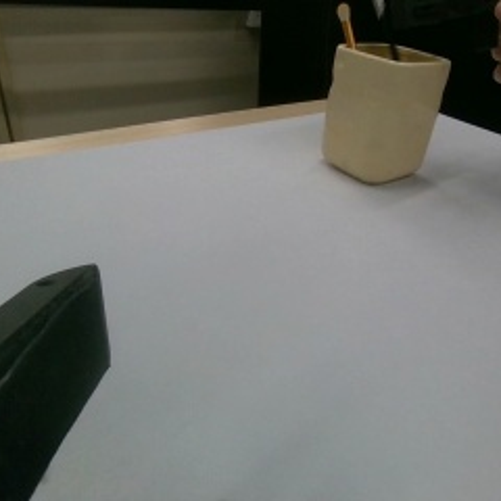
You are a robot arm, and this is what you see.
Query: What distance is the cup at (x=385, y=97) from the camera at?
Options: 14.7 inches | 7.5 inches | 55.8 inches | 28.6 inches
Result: 14.7 inches
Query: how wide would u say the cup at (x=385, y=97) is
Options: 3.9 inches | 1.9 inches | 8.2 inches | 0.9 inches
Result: 3.9 inches
